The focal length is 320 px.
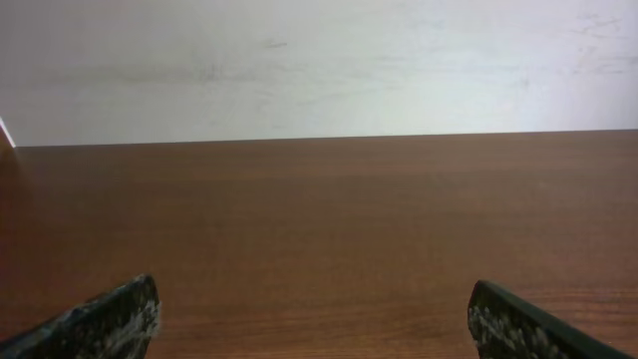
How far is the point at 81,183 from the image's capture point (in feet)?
1.61

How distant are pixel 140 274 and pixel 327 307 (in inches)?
7.71

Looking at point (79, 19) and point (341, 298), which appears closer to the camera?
point (341, 298)

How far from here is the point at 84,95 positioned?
1.887 ft

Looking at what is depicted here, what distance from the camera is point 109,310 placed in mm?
72

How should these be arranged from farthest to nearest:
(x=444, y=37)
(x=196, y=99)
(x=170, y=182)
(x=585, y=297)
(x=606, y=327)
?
(x=196, y=99) → (x=444, y=37) → (x=170, y=182) → (x=585, y=297) → (x=606, y=327)

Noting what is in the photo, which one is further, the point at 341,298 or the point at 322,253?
the point at 322,253

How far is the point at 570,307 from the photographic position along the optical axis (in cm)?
28.8

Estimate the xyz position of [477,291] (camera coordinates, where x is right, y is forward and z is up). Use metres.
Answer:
(0.046, 0.094, -0.032)

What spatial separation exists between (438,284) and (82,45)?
2.124 feet

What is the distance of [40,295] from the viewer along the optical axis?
1.011 feet

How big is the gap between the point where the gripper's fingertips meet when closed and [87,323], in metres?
0.06

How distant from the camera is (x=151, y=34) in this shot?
531 mm

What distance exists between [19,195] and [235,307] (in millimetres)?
411

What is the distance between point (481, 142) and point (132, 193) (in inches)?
23.52

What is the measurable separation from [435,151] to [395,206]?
0.20m

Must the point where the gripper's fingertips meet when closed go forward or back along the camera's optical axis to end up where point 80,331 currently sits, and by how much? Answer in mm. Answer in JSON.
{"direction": "back", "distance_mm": 32}

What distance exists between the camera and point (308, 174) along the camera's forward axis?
0.51 meters

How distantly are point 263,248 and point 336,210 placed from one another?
110 millimetres

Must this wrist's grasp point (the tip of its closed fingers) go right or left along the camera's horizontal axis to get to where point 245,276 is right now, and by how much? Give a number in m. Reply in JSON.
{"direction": "left", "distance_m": 0.074}

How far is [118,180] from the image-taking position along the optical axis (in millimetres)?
498

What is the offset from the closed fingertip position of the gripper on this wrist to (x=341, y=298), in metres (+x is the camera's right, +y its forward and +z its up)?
(0.021, 0.206, -0.077)

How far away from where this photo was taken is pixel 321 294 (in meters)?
0.30

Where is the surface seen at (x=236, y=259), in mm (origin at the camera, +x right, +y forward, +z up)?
(-89, 347, -85)

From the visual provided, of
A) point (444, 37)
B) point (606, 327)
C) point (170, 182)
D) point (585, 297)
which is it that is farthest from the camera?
point (444, 37)

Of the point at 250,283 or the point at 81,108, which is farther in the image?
the point at 81,108

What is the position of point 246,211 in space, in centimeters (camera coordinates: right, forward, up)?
(-9.5, 42.2, -4.1)
